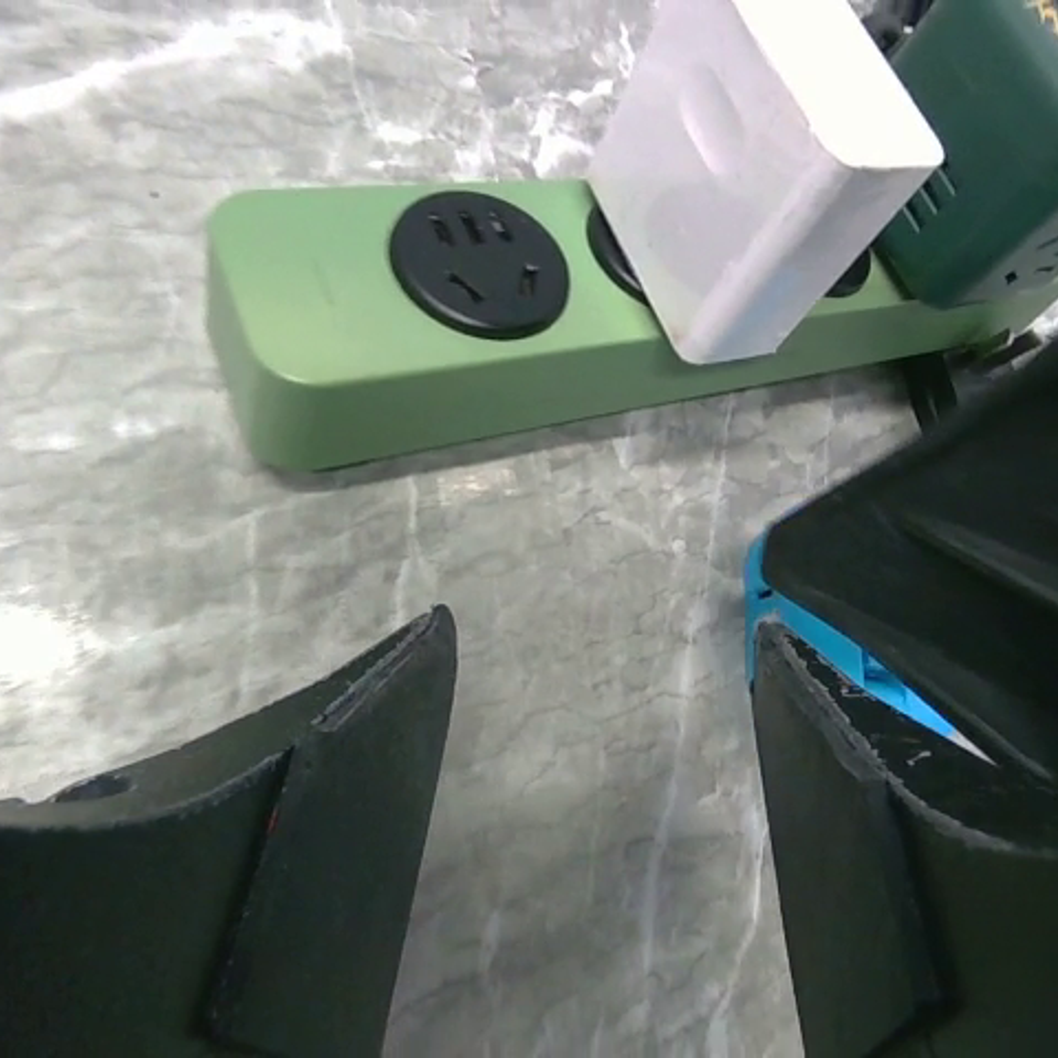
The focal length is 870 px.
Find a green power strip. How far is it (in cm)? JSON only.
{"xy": [355, 331], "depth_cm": 15.4}
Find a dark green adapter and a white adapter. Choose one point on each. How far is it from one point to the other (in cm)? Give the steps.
Dark green adapter: pixel (1039, 131), depth ≈ 18.0 cm
White adapter: pixel (761, 166), depth ≈ 14.6 cm
Difference in the image plane ≈ 6.7 cm
Depth difference = 18.0 − 14.6 = 3.4 cm
Straight-line distance = √(difference in the image plane² + depth difference²) = √(6.7² + 3.4²) = 7.5 cm
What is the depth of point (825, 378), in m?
0.26
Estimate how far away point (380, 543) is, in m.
0.18
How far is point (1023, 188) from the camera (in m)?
0.19
